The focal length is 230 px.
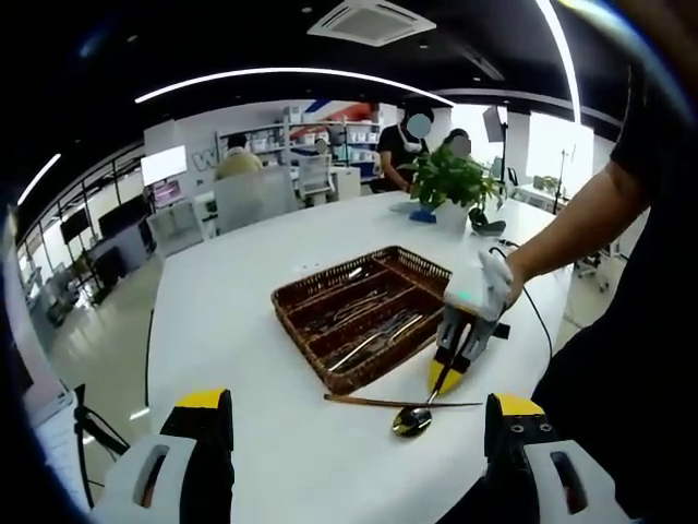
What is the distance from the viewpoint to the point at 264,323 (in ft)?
1.433

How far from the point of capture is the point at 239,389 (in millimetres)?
301

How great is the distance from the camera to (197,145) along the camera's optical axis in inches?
120.25

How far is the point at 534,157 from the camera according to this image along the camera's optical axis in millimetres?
3124

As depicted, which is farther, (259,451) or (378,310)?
(378,310)

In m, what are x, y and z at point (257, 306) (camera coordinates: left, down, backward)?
(0.236, 0.052, -0.483)

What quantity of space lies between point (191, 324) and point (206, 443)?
50.3cm

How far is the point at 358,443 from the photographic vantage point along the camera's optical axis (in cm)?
25.0

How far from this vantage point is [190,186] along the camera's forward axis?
3352 millimetres

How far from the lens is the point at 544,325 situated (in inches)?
15.48

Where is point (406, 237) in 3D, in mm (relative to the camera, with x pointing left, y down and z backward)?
(-155, -161, -786)

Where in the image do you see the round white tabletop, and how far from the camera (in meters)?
[240,349], 0.373 meters

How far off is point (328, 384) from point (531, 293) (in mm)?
550

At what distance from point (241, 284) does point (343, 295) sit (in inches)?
12.03

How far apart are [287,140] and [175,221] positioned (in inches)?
139.93

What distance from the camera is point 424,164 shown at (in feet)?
2.543

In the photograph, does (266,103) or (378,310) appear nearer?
(378,310)

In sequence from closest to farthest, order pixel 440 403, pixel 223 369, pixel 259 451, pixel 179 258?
pixel 259 451, pixel 440 403, pixel 223 369, pixel 179 258
